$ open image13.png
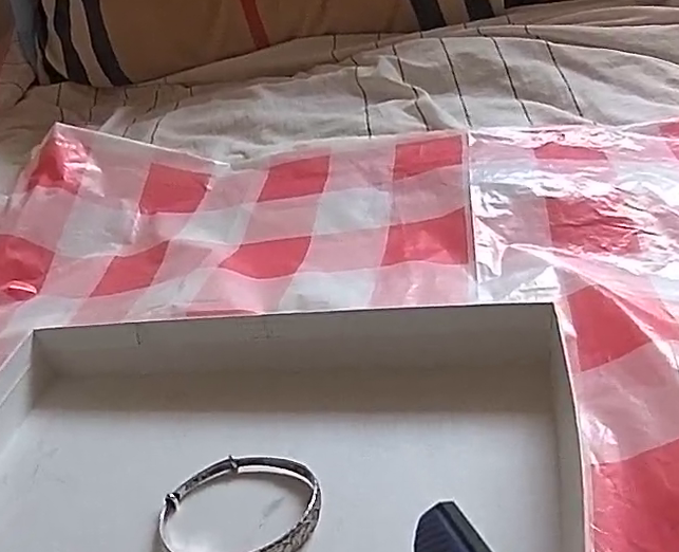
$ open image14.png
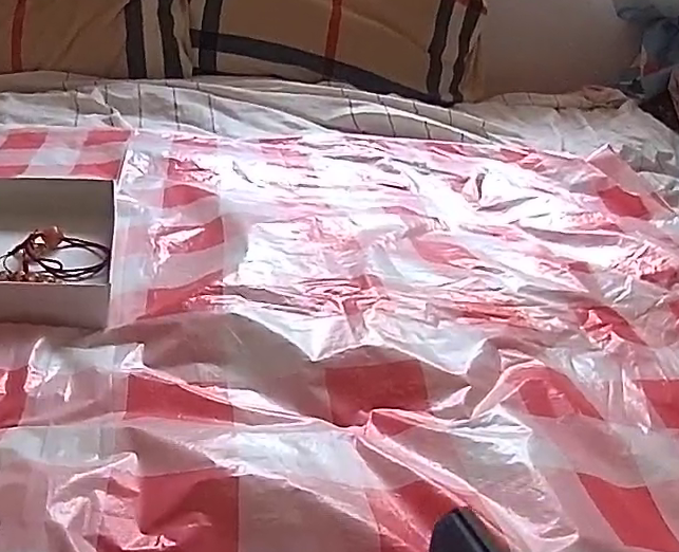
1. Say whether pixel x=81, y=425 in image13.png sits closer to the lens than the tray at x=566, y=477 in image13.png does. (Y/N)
N
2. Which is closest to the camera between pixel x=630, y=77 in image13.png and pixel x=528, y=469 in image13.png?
pixel x=528, y=469 in image13.png
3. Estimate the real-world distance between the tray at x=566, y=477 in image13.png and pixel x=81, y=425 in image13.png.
243 millimetres
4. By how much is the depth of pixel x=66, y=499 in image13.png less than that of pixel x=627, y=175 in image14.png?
592 millimetres
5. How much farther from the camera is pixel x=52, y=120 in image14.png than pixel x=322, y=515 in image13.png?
630 millimetres
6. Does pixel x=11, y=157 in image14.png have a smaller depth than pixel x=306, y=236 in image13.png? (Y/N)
N
